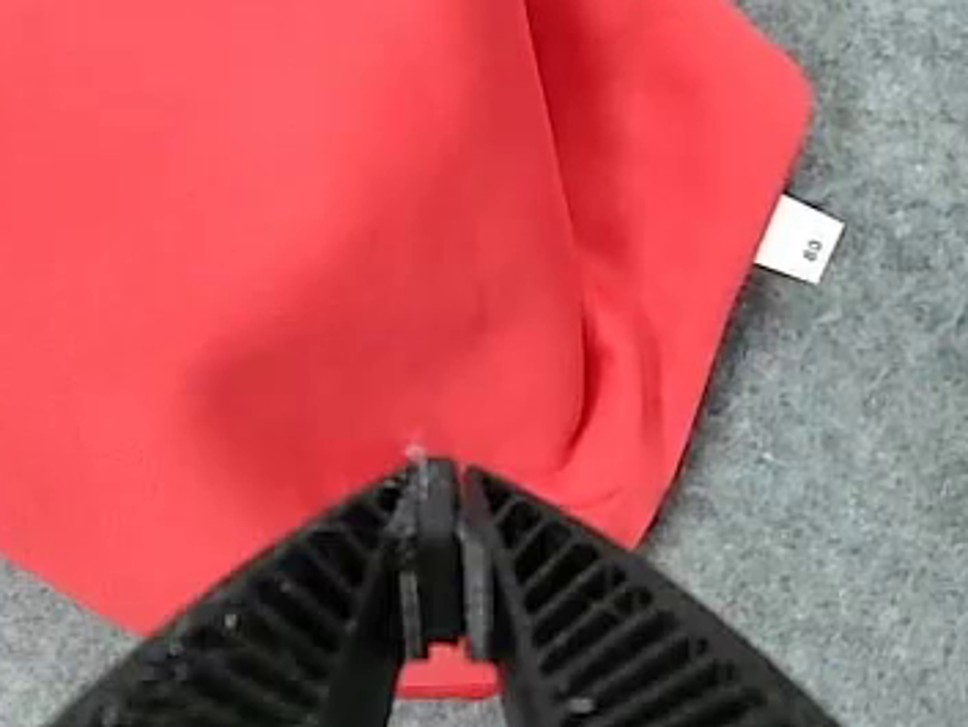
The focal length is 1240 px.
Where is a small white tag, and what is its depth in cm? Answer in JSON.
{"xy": [802, 237], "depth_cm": 25.8}
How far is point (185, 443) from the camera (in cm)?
20.2
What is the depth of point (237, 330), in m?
0.201
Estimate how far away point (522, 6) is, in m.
0.221
